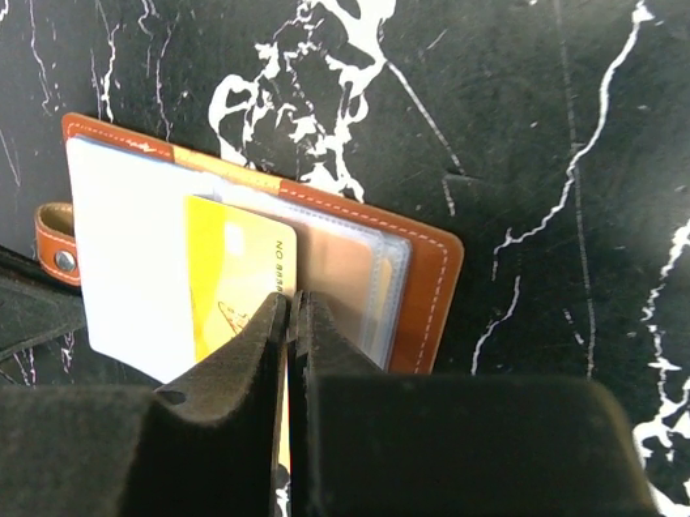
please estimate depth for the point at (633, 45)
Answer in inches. Estimated at 4.0 inches.
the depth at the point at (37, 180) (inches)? I'd estimate 8.7 inches.
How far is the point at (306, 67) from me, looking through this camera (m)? Depth: 0.138 metres.
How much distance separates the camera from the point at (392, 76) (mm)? About 127 millimetres from the camera.
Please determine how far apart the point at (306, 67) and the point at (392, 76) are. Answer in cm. About 2.6 centimetres apart.
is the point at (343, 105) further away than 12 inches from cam no
